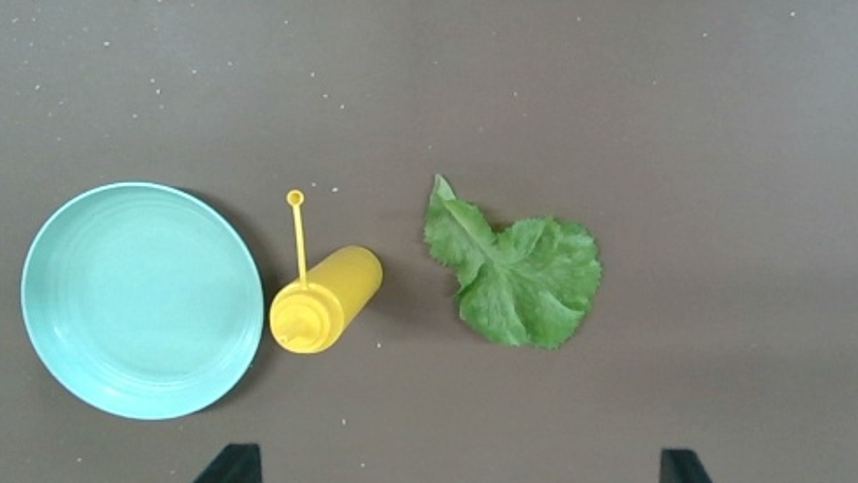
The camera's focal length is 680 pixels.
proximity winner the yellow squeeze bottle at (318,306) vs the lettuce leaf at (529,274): The yellow squeeze bottle
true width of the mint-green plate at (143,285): 0.20 m
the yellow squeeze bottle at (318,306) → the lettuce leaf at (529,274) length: 0.19 m
